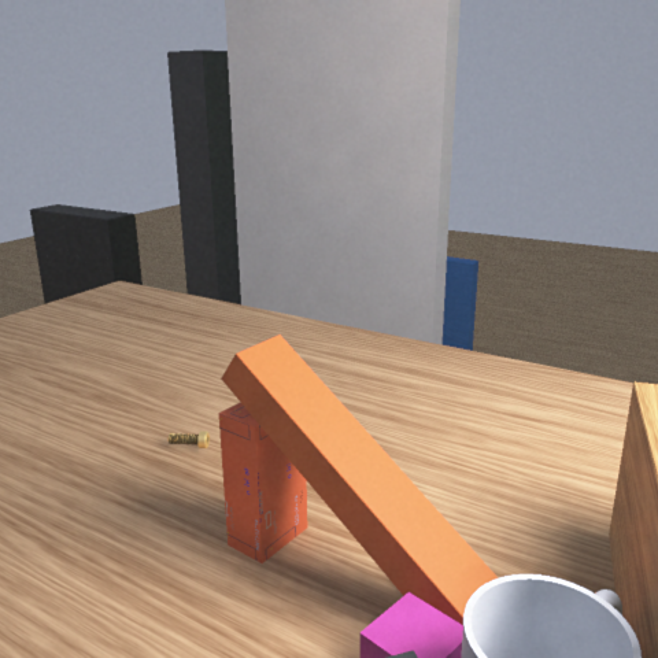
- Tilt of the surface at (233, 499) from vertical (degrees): 0
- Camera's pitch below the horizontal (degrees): 20
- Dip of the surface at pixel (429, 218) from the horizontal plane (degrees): 90
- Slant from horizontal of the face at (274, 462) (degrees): 90
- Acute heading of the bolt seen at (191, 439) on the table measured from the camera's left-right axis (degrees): 4
